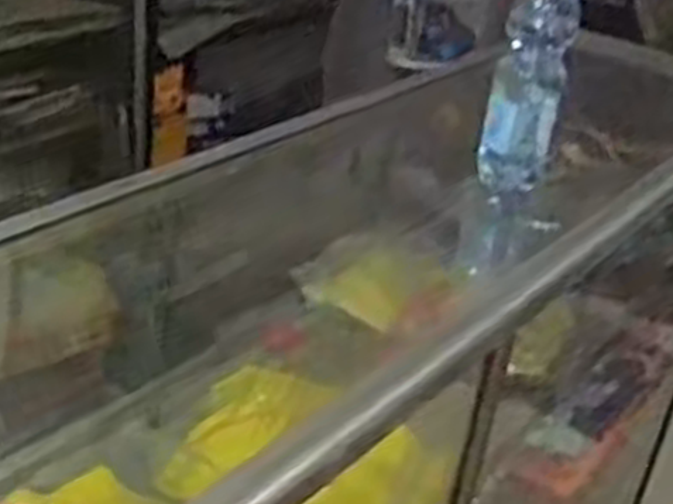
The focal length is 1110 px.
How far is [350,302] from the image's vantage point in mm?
1393

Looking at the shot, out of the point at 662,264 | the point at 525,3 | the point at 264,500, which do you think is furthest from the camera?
the point at 662,264

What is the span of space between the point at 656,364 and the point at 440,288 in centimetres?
69.7

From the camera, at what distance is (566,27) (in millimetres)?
1112

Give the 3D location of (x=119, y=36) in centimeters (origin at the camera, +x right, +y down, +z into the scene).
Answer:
(-52.3, -51.8, 267.9)

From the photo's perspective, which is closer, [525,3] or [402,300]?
[525,3]

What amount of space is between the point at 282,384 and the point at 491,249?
0.35m

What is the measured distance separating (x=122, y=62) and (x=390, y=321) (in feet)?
5.25

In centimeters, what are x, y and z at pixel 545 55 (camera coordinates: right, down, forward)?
(20.7, -19.4, 113.3)

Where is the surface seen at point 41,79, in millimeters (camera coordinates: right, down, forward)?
(-706, -412, 2648)

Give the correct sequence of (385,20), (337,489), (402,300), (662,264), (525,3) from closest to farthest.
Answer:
(337,489) → (525,3) → (402,300) → (662,264) → (385,20)

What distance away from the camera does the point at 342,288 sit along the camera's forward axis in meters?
1.40

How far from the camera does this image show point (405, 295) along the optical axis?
4.377 feet

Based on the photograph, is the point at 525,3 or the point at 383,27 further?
the point at 383,27

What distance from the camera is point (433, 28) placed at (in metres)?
2.47

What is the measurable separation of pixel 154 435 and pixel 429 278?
0.42m

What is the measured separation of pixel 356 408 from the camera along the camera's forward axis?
702mm

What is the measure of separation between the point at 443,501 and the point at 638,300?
1.02 metres

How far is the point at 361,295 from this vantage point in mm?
1377

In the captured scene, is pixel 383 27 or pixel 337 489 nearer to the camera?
pixel 337 489

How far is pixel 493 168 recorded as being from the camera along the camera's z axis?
119.9cm

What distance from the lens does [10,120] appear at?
265.9cm

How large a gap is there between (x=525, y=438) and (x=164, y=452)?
1.856ft
